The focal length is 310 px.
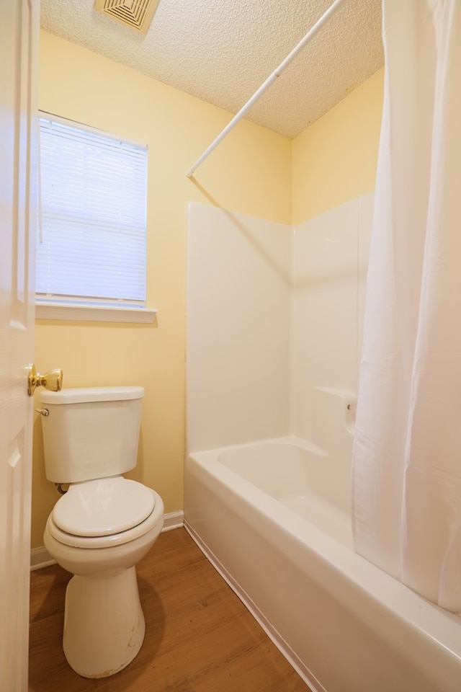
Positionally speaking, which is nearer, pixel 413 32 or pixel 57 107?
pixel 413 32

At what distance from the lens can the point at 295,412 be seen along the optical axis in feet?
6.67

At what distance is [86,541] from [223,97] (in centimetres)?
220

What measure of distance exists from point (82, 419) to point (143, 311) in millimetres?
597

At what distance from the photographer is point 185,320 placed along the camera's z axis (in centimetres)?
176

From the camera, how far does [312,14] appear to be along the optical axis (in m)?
1.32

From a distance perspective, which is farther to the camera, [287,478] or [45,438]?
[287,478]

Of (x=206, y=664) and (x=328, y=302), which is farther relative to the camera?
(x=328, y=302)

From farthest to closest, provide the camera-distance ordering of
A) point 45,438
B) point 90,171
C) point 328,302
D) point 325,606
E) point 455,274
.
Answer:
point 328,302
point 90,171
point 45,438
point 325,606
point 455,274

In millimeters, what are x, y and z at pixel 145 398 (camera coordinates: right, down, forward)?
(-454, 282, 1663)

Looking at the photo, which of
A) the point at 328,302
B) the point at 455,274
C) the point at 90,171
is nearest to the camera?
the point at 455,274

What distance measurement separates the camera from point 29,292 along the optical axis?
671 millimetres

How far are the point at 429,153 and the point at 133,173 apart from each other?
4.56ft

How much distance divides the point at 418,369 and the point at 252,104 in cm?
118

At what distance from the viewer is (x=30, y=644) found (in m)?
1.06

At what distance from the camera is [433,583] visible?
72 centimetres

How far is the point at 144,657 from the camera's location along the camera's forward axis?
103 centimetres

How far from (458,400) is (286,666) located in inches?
39.8

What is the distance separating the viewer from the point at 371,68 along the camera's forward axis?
1574 mm

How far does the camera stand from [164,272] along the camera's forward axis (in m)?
1.70

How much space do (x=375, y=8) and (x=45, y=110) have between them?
1.48m

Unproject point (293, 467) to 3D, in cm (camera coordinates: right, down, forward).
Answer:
(38, 73, 188)

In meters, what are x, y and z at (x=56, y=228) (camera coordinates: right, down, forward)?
(-0.81, -0.55, 1.46)
